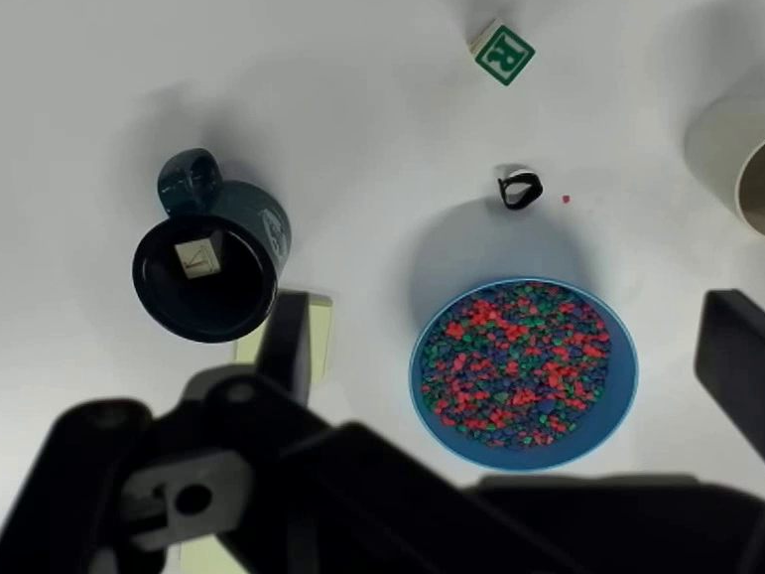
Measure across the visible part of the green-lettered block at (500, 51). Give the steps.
Physical span ≈ 3.7 cm
Opposite edges: (480, 35), (523, 69)
Span in pixels = √((523 - 480)² + (69 - 35)²) = 55 px
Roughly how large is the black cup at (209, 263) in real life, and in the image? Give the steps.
Physical span ≈ 12.5 cm
Opposite edges: (186, 338), (235, 180)
Span in pixels = √((235 - 186)² + (338 - 180)²) = 165 px
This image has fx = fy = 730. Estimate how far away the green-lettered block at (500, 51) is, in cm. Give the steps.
Distance from the camera = focal length × physical span / span in pixels = 730 × 3.7 / 55 = 49.1 cm
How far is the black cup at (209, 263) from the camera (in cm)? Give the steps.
Distance from the camera = focal length × physical span / span in pixels = 730 × 12.5 / 165 = 55.3 cm
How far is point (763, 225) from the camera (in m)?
0.502
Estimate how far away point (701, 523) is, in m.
0.089
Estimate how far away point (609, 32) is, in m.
0.529
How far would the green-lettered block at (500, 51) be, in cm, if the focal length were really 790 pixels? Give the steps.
Distance from the camera = focal length × physical span / span in pixels = 790 × 3.7 / 55 = 53.1 cm
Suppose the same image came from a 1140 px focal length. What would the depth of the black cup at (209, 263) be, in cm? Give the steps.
Distance from the camera = focal length × physical span / span in pixels = 1140 × 12.5 / 165 = 86.4 cm
